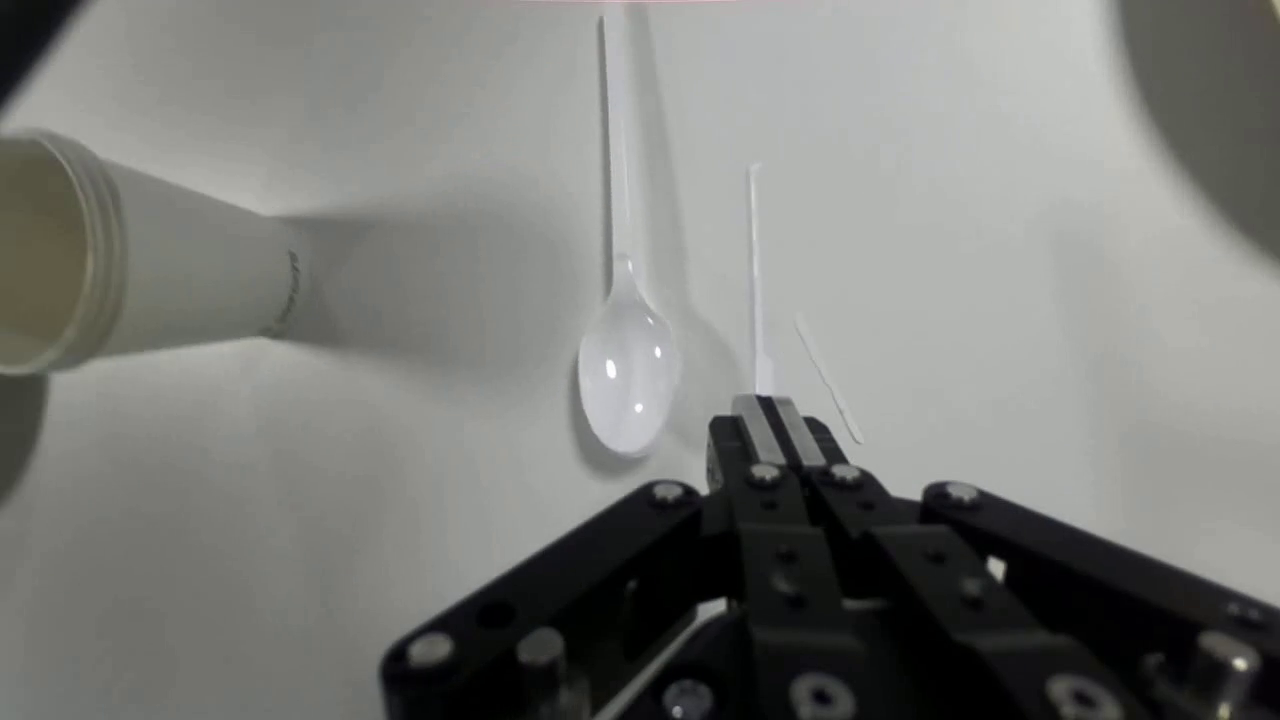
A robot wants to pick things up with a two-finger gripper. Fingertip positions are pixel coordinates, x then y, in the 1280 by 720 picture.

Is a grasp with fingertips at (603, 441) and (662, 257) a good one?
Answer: No

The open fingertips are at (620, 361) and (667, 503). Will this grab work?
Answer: No

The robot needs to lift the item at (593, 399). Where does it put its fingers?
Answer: [[566, 350], [711, 340]]

